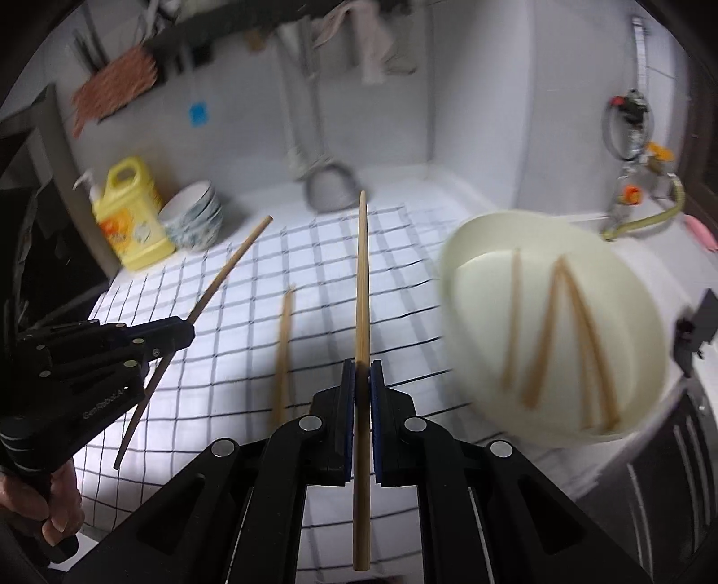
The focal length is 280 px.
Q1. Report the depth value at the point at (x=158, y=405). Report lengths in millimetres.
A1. Approx. 244 millimetres.

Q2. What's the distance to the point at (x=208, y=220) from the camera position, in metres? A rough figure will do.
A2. Approx. 0.40 metres.

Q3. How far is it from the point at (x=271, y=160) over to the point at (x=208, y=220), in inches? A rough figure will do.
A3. Approx. 6 inches.

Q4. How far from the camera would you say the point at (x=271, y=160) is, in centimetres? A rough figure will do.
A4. Approx. 45 centimetres.

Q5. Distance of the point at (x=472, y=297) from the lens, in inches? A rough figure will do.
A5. Approx. 11 inches.

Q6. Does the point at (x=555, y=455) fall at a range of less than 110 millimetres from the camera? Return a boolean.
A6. False

